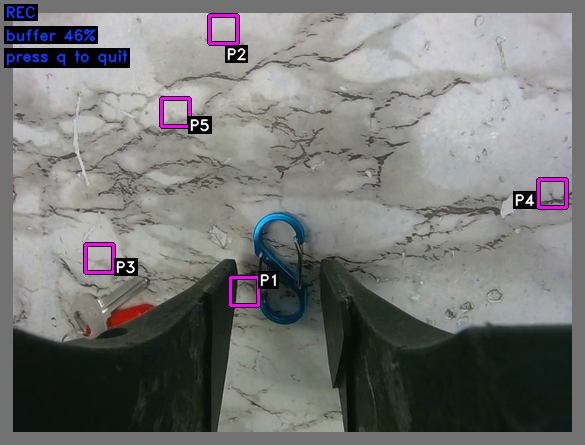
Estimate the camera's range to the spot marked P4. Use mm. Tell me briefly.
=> 129 mm or so.
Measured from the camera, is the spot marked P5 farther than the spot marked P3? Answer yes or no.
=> no
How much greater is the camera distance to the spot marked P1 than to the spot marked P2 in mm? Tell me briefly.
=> That's about 22 mm.
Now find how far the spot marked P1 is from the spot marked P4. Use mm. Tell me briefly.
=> About 133 mm, straight-line.
